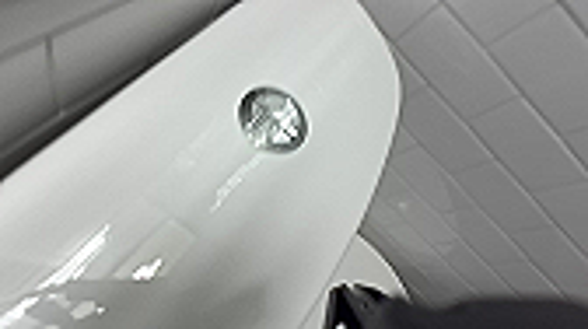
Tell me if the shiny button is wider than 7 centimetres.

no

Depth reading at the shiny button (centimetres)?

around 24.3 centimetres

